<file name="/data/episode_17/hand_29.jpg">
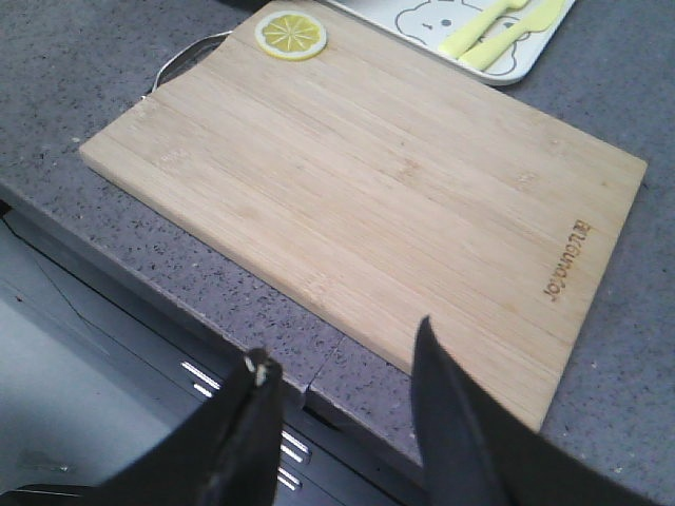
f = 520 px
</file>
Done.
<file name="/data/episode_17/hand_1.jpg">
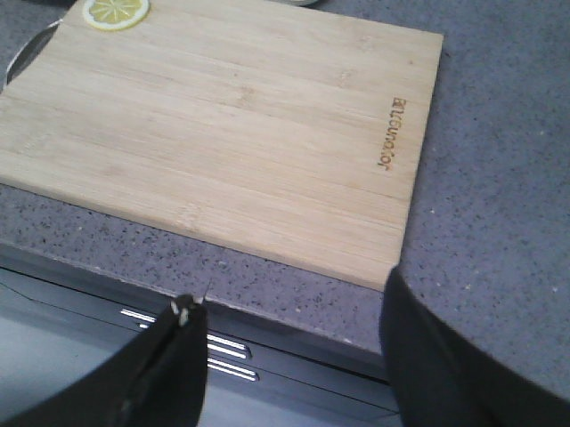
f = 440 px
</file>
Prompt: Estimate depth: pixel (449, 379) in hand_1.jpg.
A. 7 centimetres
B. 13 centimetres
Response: A

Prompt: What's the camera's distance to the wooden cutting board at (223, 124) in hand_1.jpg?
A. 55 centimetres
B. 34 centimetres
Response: B

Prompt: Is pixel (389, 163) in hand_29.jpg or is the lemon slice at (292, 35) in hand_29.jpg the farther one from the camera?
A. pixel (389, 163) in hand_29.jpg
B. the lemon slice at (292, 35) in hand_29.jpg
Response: B

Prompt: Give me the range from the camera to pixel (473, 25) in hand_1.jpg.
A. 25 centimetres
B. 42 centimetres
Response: B

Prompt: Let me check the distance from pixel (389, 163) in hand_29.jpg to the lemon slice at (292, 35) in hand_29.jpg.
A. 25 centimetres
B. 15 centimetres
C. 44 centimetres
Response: B

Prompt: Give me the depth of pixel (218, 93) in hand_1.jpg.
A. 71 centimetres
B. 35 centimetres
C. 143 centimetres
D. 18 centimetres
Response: B

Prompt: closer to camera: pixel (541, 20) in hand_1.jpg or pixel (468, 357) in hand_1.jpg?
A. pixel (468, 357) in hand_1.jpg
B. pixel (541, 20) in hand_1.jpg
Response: A

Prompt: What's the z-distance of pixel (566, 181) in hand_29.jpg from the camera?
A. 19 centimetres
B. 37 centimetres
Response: B

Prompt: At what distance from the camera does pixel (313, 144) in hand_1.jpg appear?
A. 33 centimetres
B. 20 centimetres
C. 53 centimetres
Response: A

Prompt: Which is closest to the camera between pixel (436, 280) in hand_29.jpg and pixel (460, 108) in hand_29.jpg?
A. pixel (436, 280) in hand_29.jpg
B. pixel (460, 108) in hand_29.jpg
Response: A

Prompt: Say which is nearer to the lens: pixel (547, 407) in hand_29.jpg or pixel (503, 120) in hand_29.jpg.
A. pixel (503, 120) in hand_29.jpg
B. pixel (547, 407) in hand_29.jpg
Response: B

